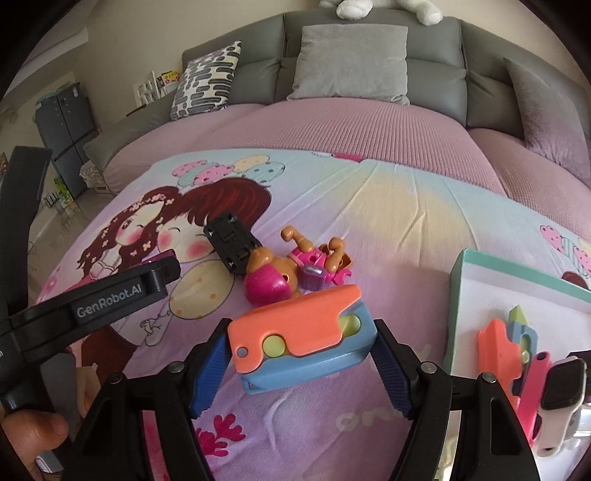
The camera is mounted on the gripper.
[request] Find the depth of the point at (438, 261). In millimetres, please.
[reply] 169 millimetres.
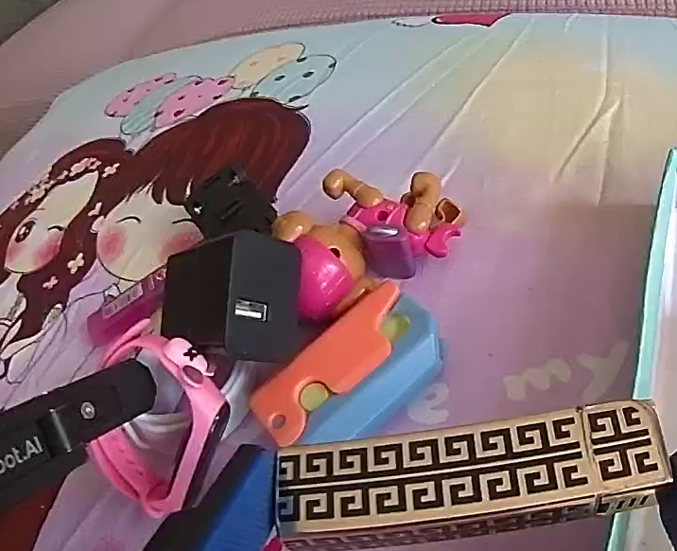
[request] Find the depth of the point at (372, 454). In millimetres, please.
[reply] 114 millimetres.
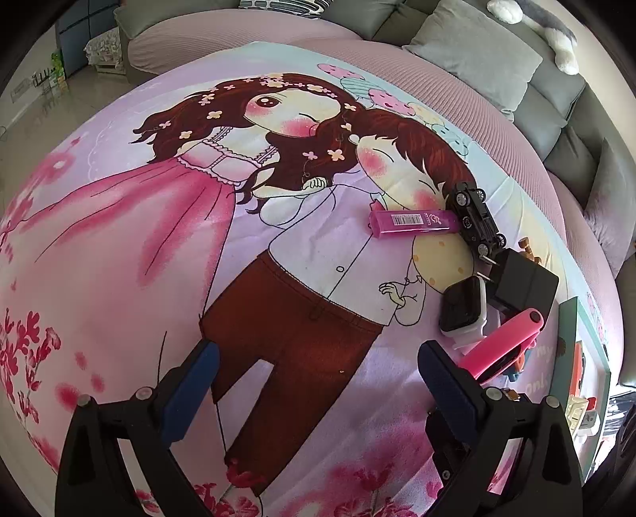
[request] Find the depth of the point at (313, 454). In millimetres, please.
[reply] 99 millimetres.
